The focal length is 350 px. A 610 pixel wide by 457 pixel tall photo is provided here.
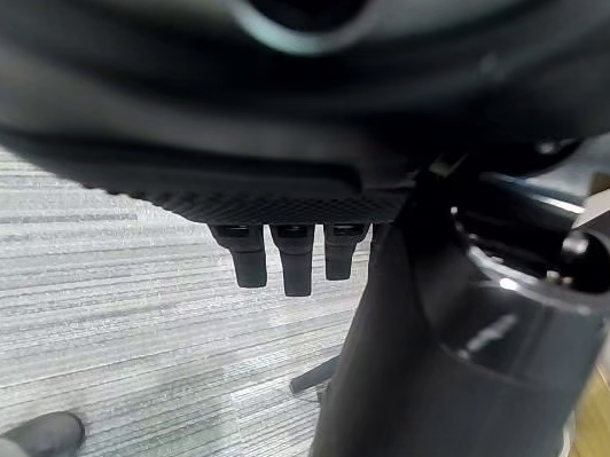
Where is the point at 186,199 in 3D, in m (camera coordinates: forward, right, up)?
(0.081, -0.026, 0.006)

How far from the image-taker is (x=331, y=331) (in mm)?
643

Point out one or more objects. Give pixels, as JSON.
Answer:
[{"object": "floor", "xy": [106, 301]}]

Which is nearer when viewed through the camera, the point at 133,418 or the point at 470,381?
the point at 470,381

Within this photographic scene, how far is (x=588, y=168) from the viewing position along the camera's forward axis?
58 mm

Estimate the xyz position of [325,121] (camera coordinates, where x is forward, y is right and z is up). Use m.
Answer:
(0.057, 0.003, 0.017)

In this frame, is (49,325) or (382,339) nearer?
(382,339)

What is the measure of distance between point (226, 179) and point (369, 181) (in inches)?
1.04

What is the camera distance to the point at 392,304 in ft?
0.21

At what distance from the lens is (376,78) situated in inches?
2.00

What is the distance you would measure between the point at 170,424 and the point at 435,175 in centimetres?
57.2

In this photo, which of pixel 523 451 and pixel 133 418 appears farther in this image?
pixel 133 418

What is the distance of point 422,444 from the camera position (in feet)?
0.20

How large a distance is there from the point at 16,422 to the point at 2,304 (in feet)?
0.51

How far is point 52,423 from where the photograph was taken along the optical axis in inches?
17.51

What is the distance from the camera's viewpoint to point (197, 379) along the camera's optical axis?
53.8 centimetres

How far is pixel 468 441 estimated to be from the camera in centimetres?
5.7

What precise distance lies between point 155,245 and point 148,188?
0.56 metres
